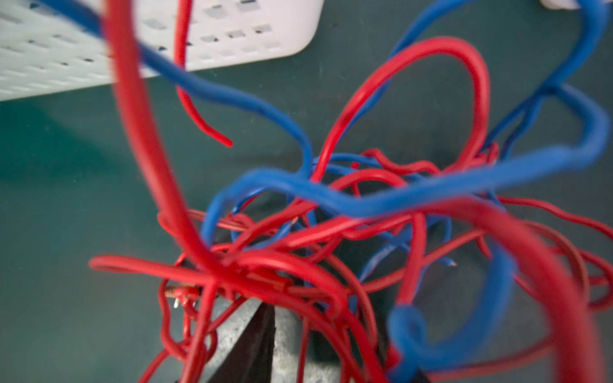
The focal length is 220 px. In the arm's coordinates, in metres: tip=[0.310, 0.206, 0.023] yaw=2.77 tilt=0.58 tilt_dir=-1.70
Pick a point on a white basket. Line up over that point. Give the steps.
White basket: at (245, 40)
Spot straight below the gripper: (318, 297)
Gap right in the image: about -0.026 m
Gap up in the image: about 0.106 m
Image right, in the arm's axes = (cos(yaw), sin(yaw)) = (cos(2.77), sin(2.77)) = (-0.932, 0.363)
Image up, in the arm's axes = (-sin(yaw), cos(yaw)) = (-0.363, -0.932)
Move = gap right * image right + gap up * image up = -0.026 * (-0.932, 0.363) + 0.106 * (-0.363, -0.932) = (-0.014, -0.108) m
Goal = tip + move = (0.310, 0.206) + (-0.014, -0.108) = (0.296, 0.098) m
Length of the move = sqrt((-0.014)^2 + (-0.108)^2) = 0.109 m
Lined up before moving (within 0.02 m)? 0.109 >= 0.02, so no
